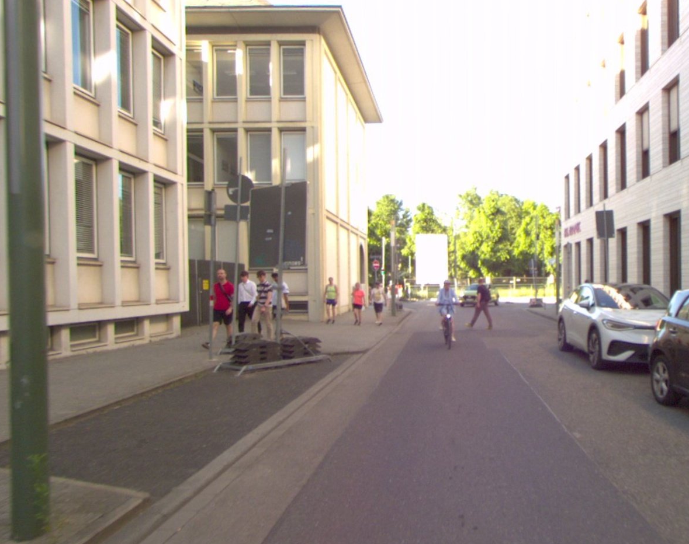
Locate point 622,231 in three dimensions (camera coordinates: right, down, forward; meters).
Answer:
(11.52, -1.70, 19.99)

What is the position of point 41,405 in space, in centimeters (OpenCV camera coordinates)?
(-372, 174, 781)

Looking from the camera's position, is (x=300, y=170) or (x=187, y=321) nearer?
(x=187, y=321)

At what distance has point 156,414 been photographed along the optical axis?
7538 millimetres

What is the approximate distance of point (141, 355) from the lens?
40.3 ft

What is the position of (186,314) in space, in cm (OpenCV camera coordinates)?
(-377, 113, 1488)

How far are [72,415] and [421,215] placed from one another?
52.2 m

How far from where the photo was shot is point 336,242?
23590mm

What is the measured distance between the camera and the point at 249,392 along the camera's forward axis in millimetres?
8757

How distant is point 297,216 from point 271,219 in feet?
2.23

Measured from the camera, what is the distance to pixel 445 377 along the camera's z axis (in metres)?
9.33

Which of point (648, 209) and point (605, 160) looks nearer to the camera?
point (648, 209)

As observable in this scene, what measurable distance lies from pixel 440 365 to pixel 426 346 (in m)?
3.59

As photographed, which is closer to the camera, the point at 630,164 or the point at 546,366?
the point at 546,366

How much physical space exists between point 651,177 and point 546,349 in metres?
8.55

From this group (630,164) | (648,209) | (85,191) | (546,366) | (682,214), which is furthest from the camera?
(630,164)

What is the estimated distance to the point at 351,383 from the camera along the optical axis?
947 centimetres

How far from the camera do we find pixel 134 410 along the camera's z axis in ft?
25.4

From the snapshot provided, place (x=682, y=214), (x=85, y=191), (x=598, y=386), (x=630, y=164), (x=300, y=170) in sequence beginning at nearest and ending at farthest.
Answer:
(x=598, y=386), (x=85, y=191), (x=682, y=214), (x=630, y=164), (x=300, y=170)

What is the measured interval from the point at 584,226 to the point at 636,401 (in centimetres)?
2076

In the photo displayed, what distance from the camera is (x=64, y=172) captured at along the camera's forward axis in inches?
424

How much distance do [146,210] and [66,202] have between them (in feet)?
8.94

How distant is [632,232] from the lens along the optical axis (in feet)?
59.8
